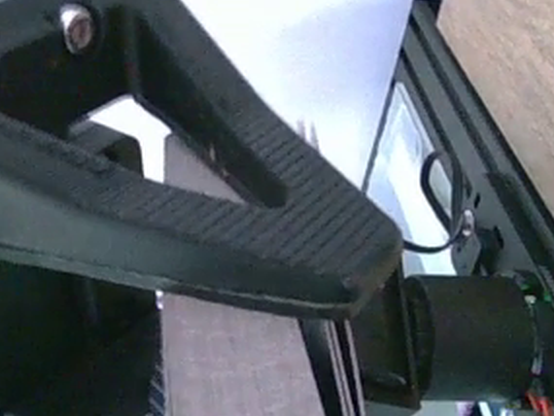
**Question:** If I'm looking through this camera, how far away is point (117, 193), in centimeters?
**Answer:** 9.6 centimeters

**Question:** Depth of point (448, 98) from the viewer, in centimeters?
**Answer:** 52.6 centimeters

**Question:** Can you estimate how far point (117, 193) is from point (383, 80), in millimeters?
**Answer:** 576 millimeters

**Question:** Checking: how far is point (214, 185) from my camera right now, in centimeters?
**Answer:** 11.5 centimeters

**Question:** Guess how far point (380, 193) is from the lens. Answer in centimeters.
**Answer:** 66.3 centimeters

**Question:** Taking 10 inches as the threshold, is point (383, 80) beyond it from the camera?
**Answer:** Yes

